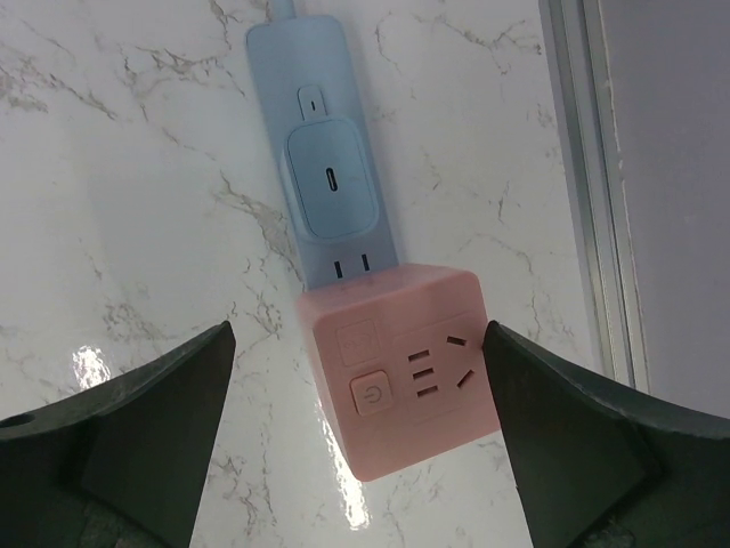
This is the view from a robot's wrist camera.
Question: Is the target, the plug at (394, 336), left or right of where the fingers are?
Options: left | right
Answer: right

Question: Find the distance between the plug at (394, 336) and the camera.
Options: 5.7 in | 10.0 in
Answer: 5.7 in

